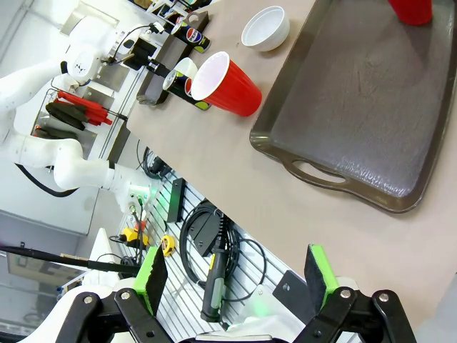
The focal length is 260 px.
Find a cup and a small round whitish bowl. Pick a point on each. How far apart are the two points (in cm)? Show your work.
Cup: at (221, 83), depth ≈ 39.6 cm
Small round whitish bowl: at (270, 37), depth ≈ 43.2 cm
Gap across the image ≈ 14.3 cm
Depth gap = 43.2 - 39.6 = 3.6 cm
Distance = √(gap across the image² + depth gap²) = √(14.3² + 3.6²) = 14.7 cm
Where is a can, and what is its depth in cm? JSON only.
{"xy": [183, 31], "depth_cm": 65.4}
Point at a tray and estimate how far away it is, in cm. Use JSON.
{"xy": [355, 108], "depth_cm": 31.9}
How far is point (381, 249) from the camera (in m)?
0.250
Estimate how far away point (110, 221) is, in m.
3.393
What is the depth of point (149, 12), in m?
2.963
